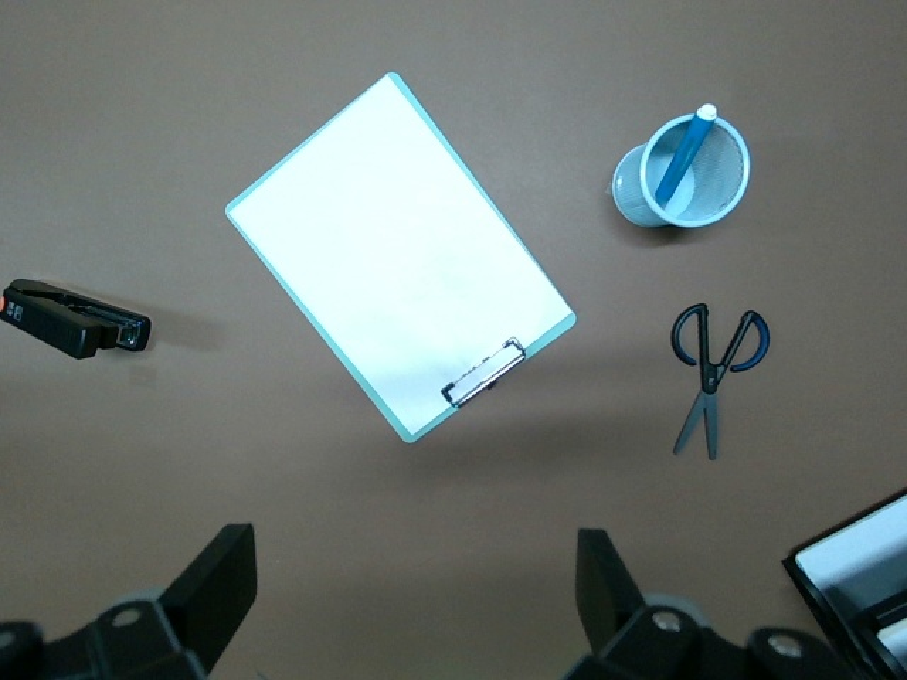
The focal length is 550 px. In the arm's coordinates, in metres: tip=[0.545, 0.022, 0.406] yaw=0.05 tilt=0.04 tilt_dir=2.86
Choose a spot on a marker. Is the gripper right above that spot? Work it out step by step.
Marker: at (686, 155)
Going straight down, the gripper lands at: (458, 360)
Offset right in the picture ≈ 0.195 m
Offset up in the picture ≈ 0.182 m
Picture right, in the arm's axes = (cos(yaw), sin(yaw)) = (cos(0.05), sin(0.05)) = (0.999, 0.050)
Picture up, in the arm's axes = (-sin(yaw), cos(yaw)) = (-0.050, 0.999)
Move = offset right × picture right + offset up × picture up = 0.195 × (0.999, 0.050) + 0.182 × (-0.050, 0.999) = (0.186, 0.192) m
Target = tip + move = (0.545, 0.022) + (0.186, 0.192) = (0.731, 0.214) m
Distance to move = √(0.186² + 0.192²) = 0.267 m
Lined up (within 0.02 m)? 0.267 ≥ 0.02, so no
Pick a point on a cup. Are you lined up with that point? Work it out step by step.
Cup: at (638, 184)
Going straight down, the gripper lands at: (458, 360)
Offset right in the picture ≈ 0.155 m
Offset up in the picture ≈ 0.158 m
Picture right, in the arm's axes = (cos(yaw), sin(yaw)) = (cos(0.05), sin(0.05)) = (0.999, 0.050)
Picture up, in the arm's axes = (-sin(yaw), cos(yaw)) = (-0.050, 0.999)
Move = offset right × picture right + offset up × picture up = 0.155 × (0.999, 0.050) + 0.158 × (-0.050, 0.999) = (0.147, 0.166) m
Target = tip + move = (0.545, 0.022) + (0.147, 0.166) = (0.692, 0.188) m
Distance to move = √(0.147² + 0.166²) = 0.222 m
Lined up (within 0.02 m)? 0.222 ≥ 0.02, so no
